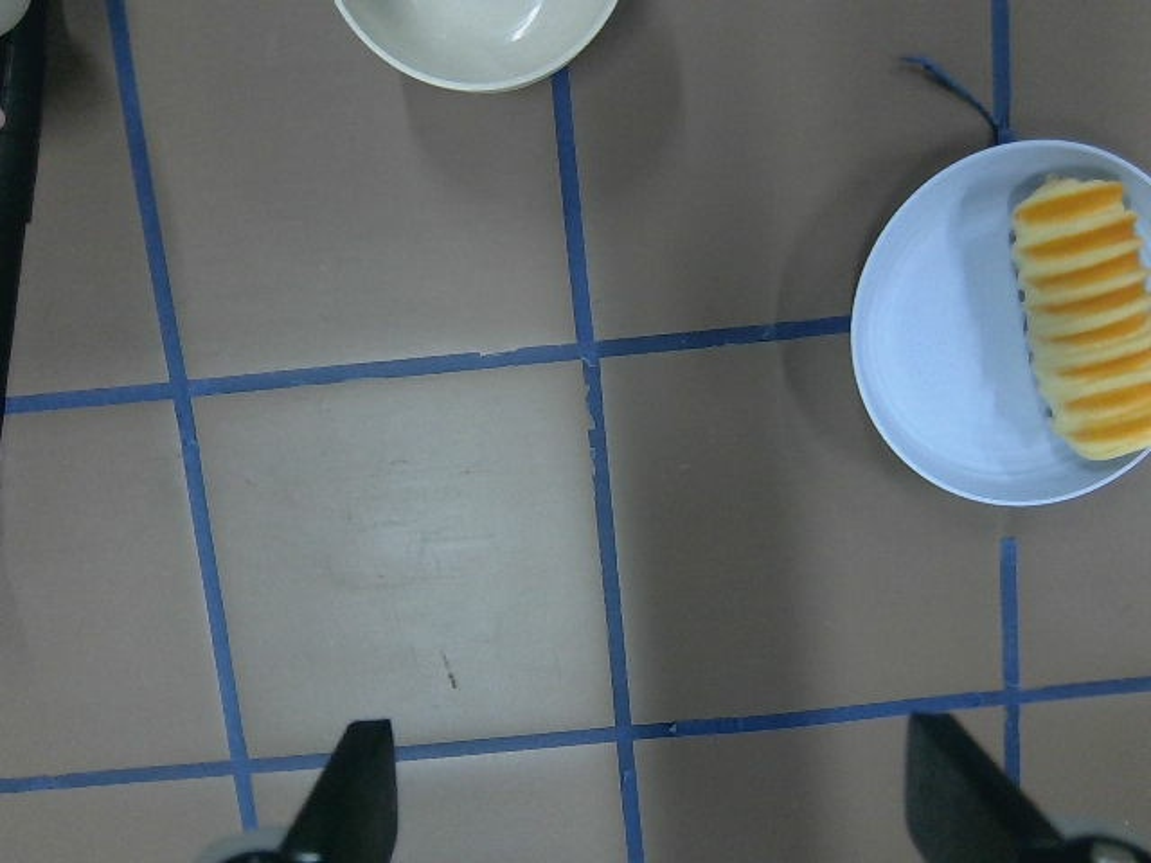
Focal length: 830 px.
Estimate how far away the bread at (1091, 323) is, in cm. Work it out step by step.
True span ≈ 15.5 cm
Opposite edges: (1069, 178), (1112, 459)
Span in pixels = √((1112 - 1069)² + (459 - 178)²) = 284 px
Distance = focal length · true span / span in pixels = 830 · 15.5 / 284 = 45.3 cm
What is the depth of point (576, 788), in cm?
52.8
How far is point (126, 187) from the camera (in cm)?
47.5
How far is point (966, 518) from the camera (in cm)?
50.3
